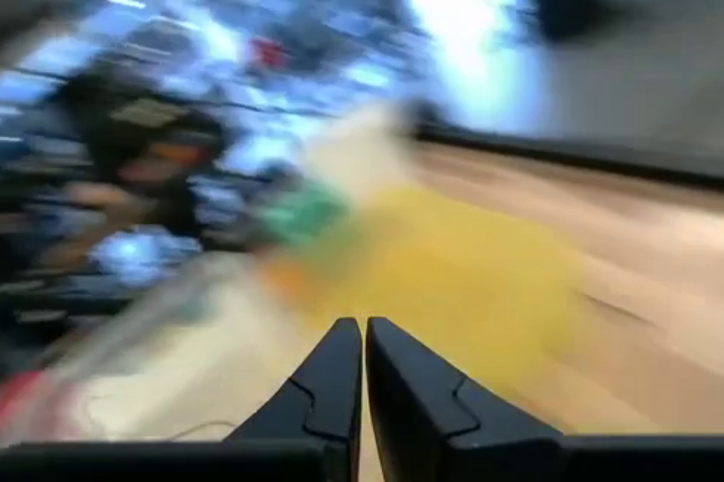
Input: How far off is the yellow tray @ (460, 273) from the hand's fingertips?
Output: 34.0 cm
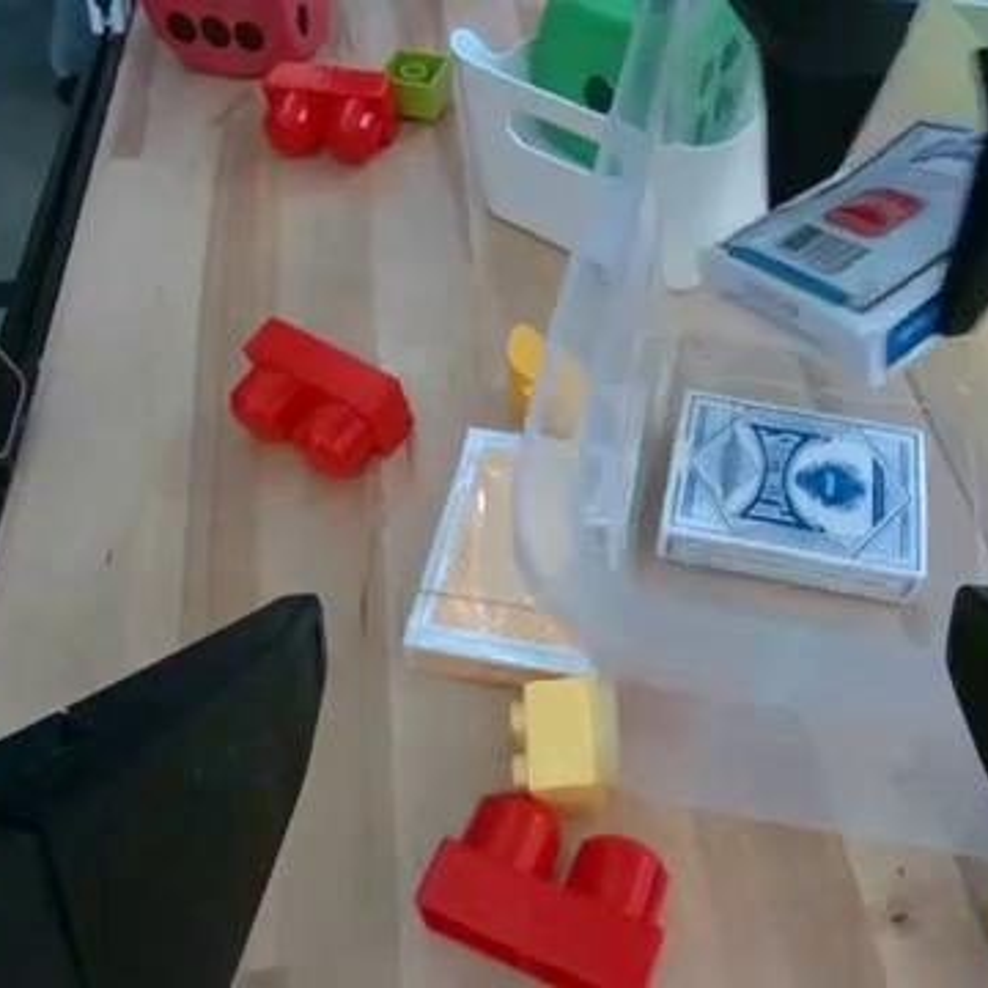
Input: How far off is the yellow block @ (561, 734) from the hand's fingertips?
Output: 15.8 cm
